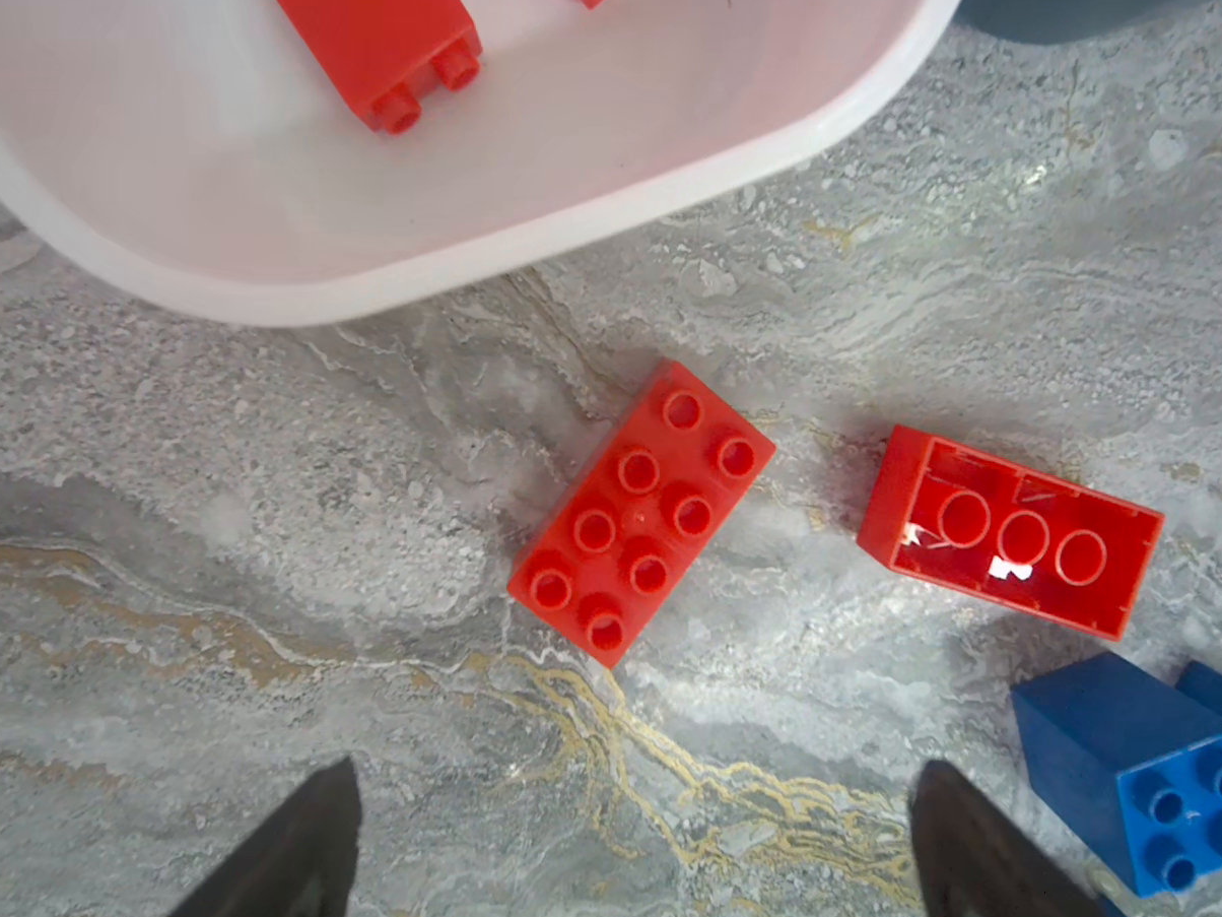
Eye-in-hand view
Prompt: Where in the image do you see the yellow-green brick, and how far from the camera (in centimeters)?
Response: No yellow-green brick in this image.

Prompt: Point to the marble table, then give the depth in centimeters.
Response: (91, 550), 16.7 cm

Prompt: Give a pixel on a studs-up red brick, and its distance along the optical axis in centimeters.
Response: (639, 513), 15.9 cm

